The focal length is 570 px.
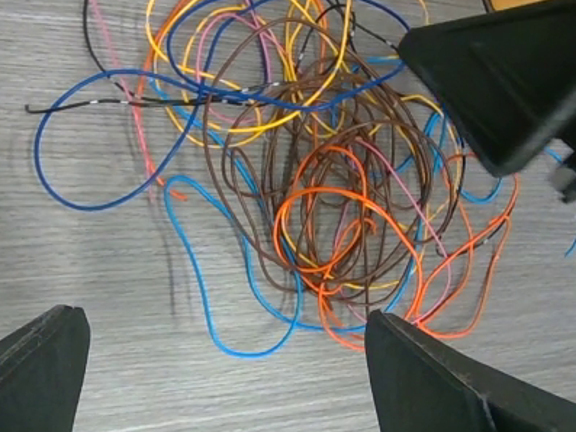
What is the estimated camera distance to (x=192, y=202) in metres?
0.28

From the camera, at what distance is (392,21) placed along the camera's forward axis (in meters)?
0.34

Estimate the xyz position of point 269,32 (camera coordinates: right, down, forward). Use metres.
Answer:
(-0.010, -0.095, 0.304)

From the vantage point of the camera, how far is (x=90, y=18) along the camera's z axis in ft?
0.86

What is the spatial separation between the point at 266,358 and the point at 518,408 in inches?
8.88

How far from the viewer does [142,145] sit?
0.891ft

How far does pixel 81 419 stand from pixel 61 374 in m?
0.15

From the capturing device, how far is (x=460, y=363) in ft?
0.35

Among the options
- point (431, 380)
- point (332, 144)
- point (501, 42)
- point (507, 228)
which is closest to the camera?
point (431, 380)

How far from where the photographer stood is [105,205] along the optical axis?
25.3cm

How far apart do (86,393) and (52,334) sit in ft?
0.52

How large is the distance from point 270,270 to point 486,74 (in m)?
0.14

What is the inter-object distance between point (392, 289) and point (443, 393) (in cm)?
24.4

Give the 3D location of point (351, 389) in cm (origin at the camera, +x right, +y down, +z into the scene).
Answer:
(3.6, 9.9, 32.4)

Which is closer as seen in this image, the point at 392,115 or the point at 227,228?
the point at 227,228

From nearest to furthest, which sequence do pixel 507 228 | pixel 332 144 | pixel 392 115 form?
pixel 332 144
pixel 392 115
pixel 507 228

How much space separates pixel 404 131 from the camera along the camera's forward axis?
1.109ft

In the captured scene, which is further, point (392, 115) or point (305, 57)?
point (392, 115)

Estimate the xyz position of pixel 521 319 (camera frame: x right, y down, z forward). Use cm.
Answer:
(15.3, 6.9, 38.5)

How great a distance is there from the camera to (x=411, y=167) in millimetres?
345

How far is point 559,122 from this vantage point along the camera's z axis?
201mm

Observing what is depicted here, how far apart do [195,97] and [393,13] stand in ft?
0.44

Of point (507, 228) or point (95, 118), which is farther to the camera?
point (507, 228)
